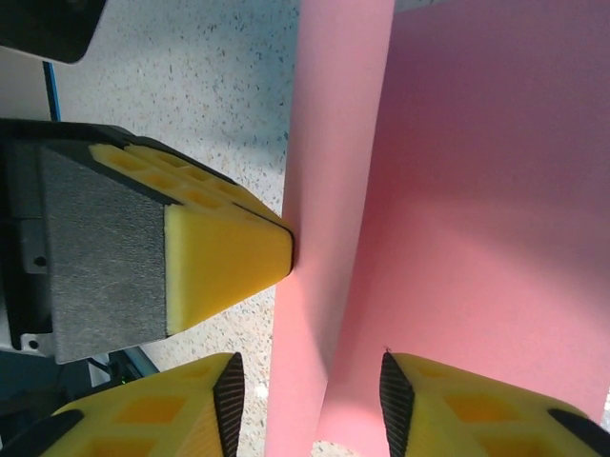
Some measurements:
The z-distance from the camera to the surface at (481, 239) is 12.3 centimetres.
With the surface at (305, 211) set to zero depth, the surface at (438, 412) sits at -5.4 centimetres.
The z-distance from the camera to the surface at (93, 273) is 9.3 centimetres.
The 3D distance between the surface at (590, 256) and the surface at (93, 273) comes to 13.2 centimetres.
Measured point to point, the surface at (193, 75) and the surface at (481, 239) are 20.7 centimetres apart.
